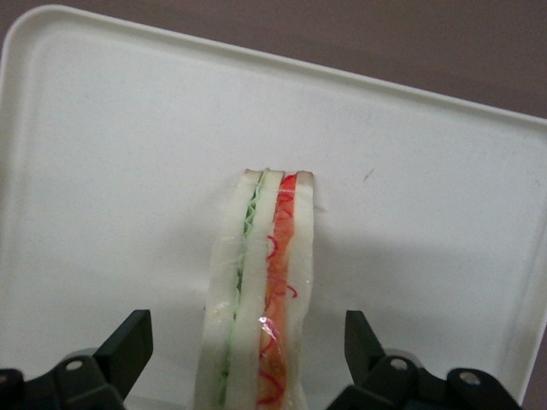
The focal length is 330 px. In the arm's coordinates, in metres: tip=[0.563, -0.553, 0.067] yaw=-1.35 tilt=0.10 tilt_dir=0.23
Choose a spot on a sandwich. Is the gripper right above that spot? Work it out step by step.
Sandwich: at (261, 291)
Spot straight below the gripper: (251, 315)
Gap right in the picture ≈ 0.006 m
Gap up in the picture ≈ 0.017 m
Picture right, in the arm's axes = (cos(yaw), sin(yaw)) = (cos(-1.35), sin(-1.35)) = (0.219, -0.976)
Picture up, in the arm's axes = (-sin(yaw), cos(yaw)) = (0.976, 0.219)
Move = gap right × picture right + gap up × picture up = 0.006 × (0.219, -0.976) + 0.017 × (0.976, 0.219) = (0.018, -0.002) m
Goal = tip + move = (0.563, -0.553) + (0.018, -0.002) = (0.581, -0.555) m
Length of the move = √(0.018² + (-0.002)²) = 0.018 m
Lined up (within 0.02 m)? 0.018 < 0.02, so yes
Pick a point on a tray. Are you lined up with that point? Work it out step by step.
Tray: at (129, 171)
Spot straight below the gripper: (251, 315)
Gap right in the picture ≈ -0.086 m
Gap up in the picture ≈ 0.075 m
Picture right, in the arm's axes = (cos(yaw), sin(yaw)) = (cos(-1.35), sin(-1.35)) = (0.219, -0.976)
Picture up, in the arm's axes = (-sin(yaw), cos(yaw)) = (0.976, 0.219)
Move = gap right × picture right + gap up × picture up = -0.086 × (0.219, -0.976) + 0.075 × (0.976, 0.219) = (0.054, 0.100) m
Goal = tip + move = (0.563, -0.553) + (0.054, 0.100) = (0.617, -0.453) m
Length of the move = √(0.054² + 0.100²) = 0.114 m
Lined up (within 0.02 m)? 0.114 ≥ 0.02, so no
